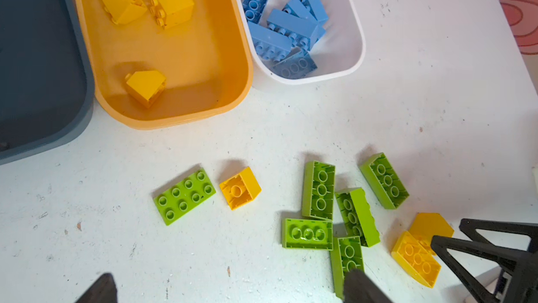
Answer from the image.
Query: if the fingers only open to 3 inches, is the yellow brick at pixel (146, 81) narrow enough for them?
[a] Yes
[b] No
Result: [a] Yes
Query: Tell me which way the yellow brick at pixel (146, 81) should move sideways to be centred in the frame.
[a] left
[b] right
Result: [b] right
